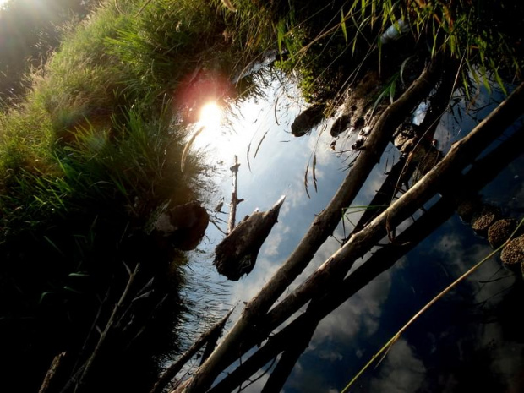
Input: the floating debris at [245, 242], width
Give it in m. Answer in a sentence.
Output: The floating debris at [245, 242] is roughly 0.14 m across.
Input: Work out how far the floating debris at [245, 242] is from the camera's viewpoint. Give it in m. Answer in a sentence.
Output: Along the camera's viewing axis, the floating debris at [245, 242] is 1.23 m out.
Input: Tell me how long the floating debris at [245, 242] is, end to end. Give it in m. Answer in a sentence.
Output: The estimated length of the floating debris at [245, 242] is 0.39 m.
